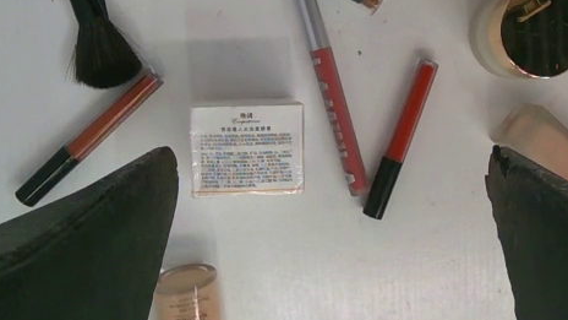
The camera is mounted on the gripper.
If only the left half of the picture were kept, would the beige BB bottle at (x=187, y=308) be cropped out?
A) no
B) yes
A
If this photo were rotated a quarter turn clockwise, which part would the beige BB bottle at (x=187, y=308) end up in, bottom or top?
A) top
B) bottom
A
